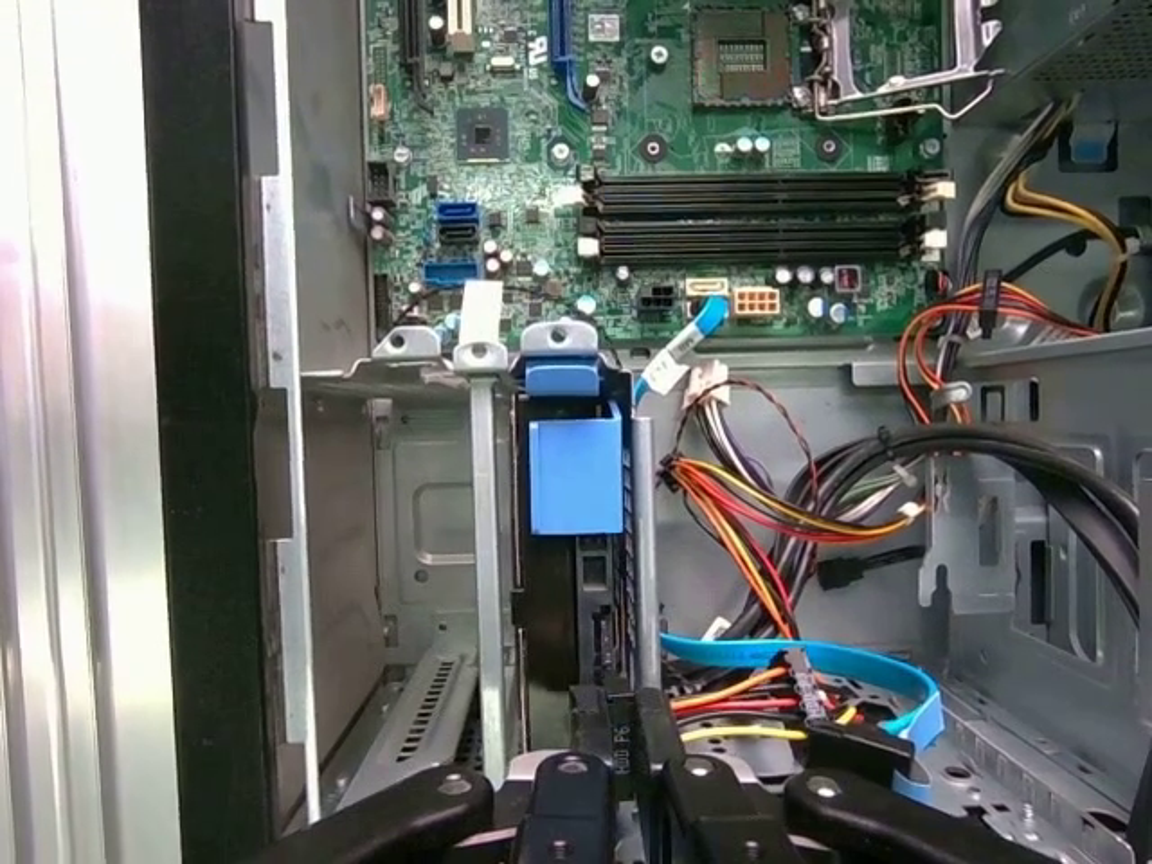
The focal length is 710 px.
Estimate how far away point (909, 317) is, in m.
0.305
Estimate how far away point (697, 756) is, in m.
0.115
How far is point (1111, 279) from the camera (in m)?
0.269
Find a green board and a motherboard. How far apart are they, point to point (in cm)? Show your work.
Green board: at (526, 188), depth ≈ 29.8 cm
Motherboard: at (621, 161), depth ≈ 29.9 cm
Difference across the image ≈ 4.2 cm
Depth difference = 29.9 - 29.8 = 0.1 cm
Straight-line distance = sqrt(difference across the image^2 + depth difference^2) = sqrt(4.2^2 + 0.1^2) = 4.2 cm
